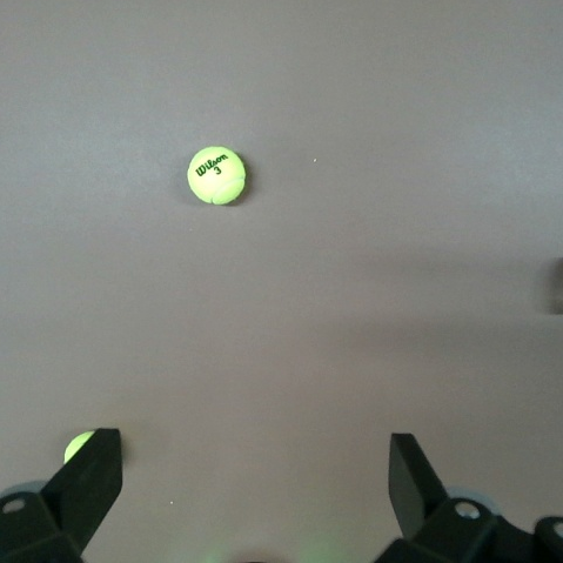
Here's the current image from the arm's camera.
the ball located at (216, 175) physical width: 2.6 inches
